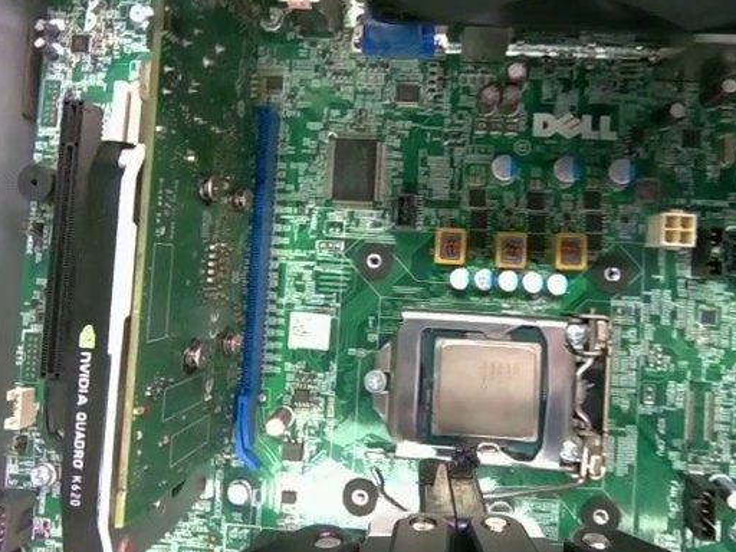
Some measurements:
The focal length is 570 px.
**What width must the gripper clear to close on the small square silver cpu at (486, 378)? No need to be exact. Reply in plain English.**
3 cm, roughly.

